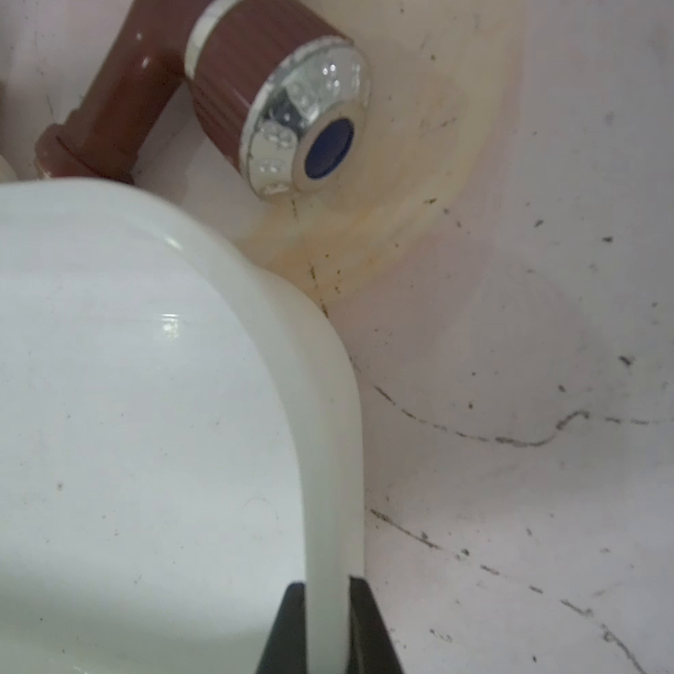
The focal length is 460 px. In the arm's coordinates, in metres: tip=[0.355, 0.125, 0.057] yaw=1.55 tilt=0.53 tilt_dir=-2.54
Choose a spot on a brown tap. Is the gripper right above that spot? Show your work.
Brown tap: at (275, 72)
Going straight down, the gripper lands at: (371, 521)
Offset right in the picture ≈ -0.011 m
Offset up in the picture ≈ 0.101 m
Picture right, in the arm's axes = (cos(yaw), sin(yaw)) = (cos(1.55), sin(1.55)) = (0.021, 1.000)
Picture up, in the arm's axes = (-sin(yaw), cos(yaw)) = (-1.000, 0.021)
Move = offset right × picture right + offset up × picture up = -0.011 × (0.021, 1.000) + 0.101 × (-1.000, 0.021) = (-0.101, -0.009) m
New position = tip + move = (0.355, 0.125) + (-0.101, -0.009) = (0.254, 0.116) m
Distance to move = √((-0.101)² + (-0.009)²) = 0.101 m
Lined up (within 0.02 m)? 0.101 ≥ 0.02, so no
